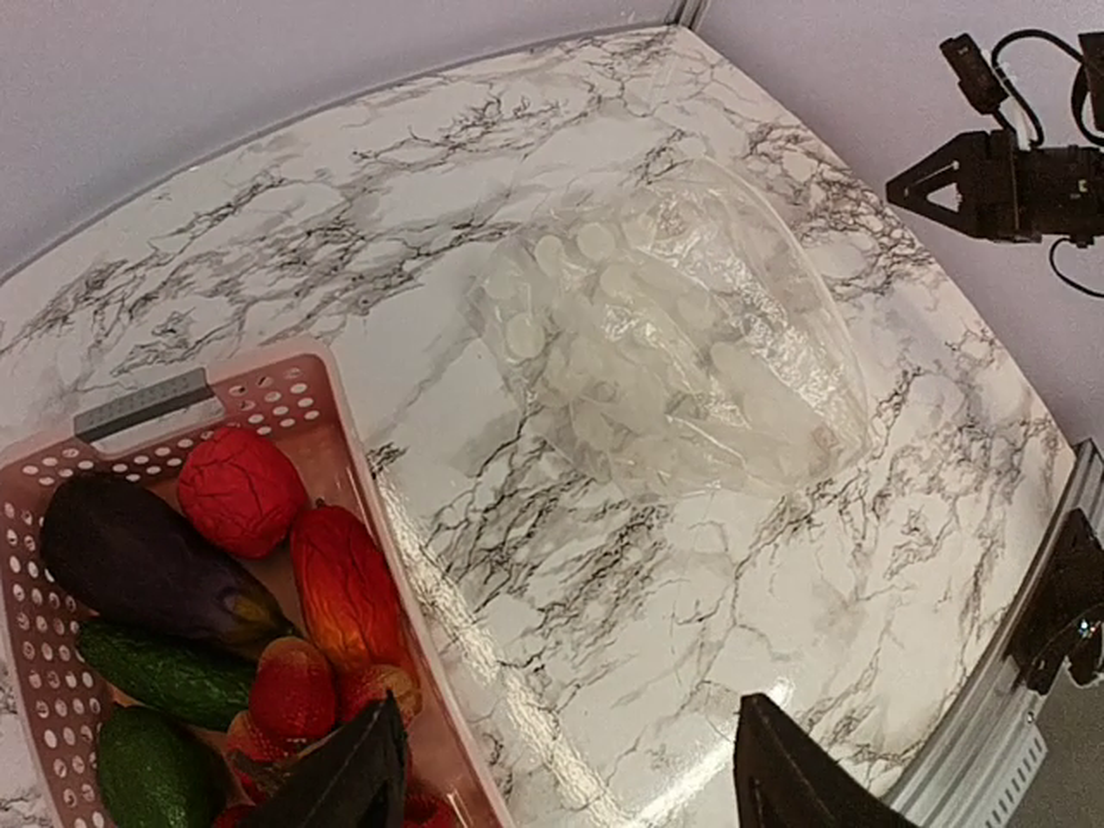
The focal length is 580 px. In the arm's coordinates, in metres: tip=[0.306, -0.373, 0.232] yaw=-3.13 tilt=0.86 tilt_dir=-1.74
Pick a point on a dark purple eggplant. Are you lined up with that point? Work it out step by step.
Dark purple eggplant: pixel (121, 551)
Spot straight below the gripper: (487, 686)
Offset right in the picture ≈ -0.188 m
Offset up in the picture ≈ 0.048 m
Picture right, in the arm's axes = (cos(yaw), sin(yaw)) = (cos(-3.13), sin(-3.13)) = (-1.000, -0.012)
Picture up, in the arm's axes = (-sin(yaw), cos(yaw)) = (0.012, -1.000)
Move = offset right × picture right + offset up × picture up = -0.188 × (-1.000, -0.012) + 0.048 × (0.012, -1.000) = (0.189, -0.046) m
Goal = tip + move = (0.306, -0.373) + (0.189, -0.046) = (0.495, -0.419) m
Length of the move = √(0.189² + (-0.046)²) = 0.195 m
Lined up (within 0.02 m)? 0.195 ≥ 0.02, so no
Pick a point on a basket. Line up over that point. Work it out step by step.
Basket: pixel (278, 392)
Spot straight below the gripper: (487, 686)
Offset right in the picture ≈ -0.117 m
Offset up in the picture ≈ 0.140 m
Picture right, in the arm's axes = (cos(yaw), sin(yaw)) = (cos(-3.13), sin(-3.13)) = (-1.000, -0.012)
Picture up, in the arm's axes = (-sin(yaw), cos(yaw)) = (0.012, -1.000)
Move = offset right × picture right + offset up × picture up = -0.117 × (-1.000, -0.012) + 0.140 × (0.012, -1.000) = (0.119, -0.139) m
Goal = tip + move = (0.306, -0.373) + (0.119, -0.139) = (0.425, -0.512) m
Length of the move = √(0.119² + (-0.139)²) = 0.183 m
Lined up already (within 0.02 m)? 0.183 ≥ 0.02, so no
